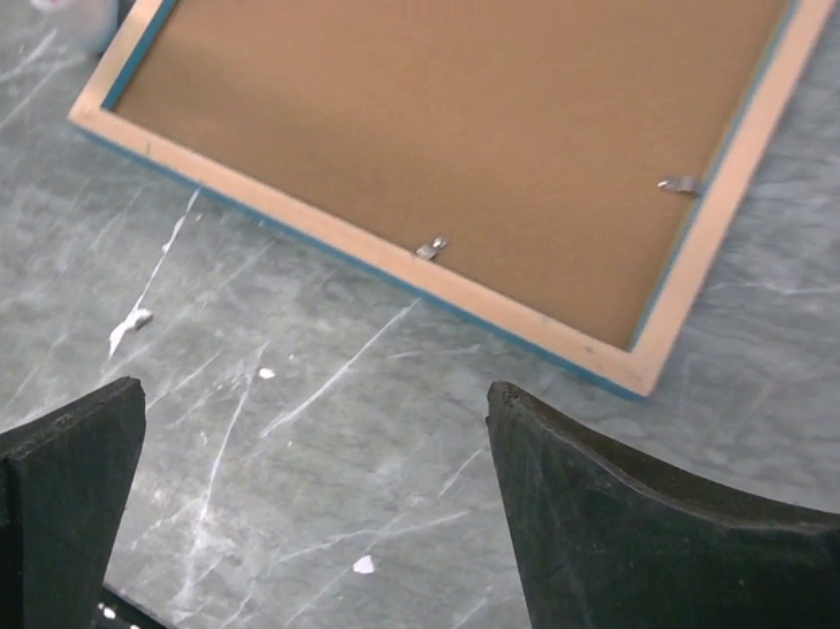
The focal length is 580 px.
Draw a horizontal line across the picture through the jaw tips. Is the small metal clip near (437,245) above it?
yes

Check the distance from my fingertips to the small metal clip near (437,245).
6.5 inches

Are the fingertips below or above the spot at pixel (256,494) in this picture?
above

